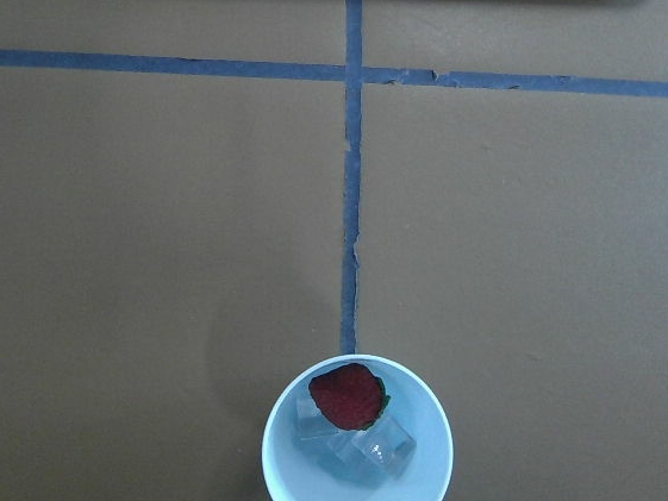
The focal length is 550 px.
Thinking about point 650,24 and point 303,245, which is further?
point 650,24

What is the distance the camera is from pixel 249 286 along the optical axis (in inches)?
12.22

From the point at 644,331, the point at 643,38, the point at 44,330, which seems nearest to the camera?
the point at 44,330

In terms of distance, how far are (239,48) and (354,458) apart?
0.786ft

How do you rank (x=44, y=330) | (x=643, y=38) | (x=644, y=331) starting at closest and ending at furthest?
(x=44, y=330), (x=644, y=331), (x=643, y=38)

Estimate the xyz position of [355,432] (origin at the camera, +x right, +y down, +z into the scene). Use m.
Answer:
(0.011, 0.095, 0.289)

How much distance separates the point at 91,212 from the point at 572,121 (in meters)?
0.29

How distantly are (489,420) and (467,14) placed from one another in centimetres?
24.1

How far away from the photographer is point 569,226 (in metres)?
0.33

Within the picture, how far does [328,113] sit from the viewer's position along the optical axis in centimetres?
32.5

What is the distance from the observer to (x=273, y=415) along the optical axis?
0.769ft

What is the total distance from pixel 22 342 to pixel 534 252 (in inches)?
11.44

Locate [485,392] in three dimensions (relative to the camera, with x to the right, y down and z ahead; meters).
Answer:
(0.085, 0.080, 0.313)

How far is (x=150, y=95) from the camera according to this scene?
0.32 m

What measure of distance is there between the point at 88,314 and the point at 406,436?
0.18 metres

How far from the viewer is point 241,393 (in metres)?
0.30

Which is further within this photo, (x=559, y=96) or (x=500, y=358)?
(x=559, y=96)

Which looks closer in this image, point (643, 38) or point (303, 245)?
point (303, 245)

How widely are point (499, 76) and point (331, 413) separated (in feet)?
0.72

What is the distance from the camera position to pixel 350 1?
33.4 cm

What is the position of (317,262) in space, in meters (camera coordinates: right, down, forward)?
(-0.009, 0.007, 0.315)

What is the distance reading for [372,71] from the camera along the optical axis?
1.082ft

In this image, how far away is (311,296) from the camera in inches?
12.29
